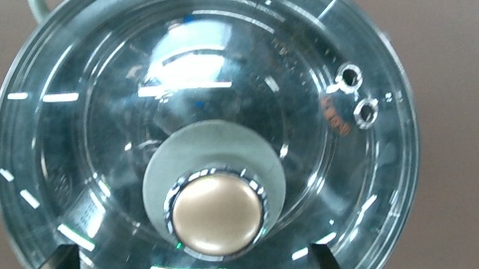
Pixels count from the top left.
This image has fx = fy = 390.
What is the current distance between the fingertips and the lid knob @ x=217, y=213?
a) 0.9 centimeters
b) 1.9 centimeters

b) 1.9 centimeters

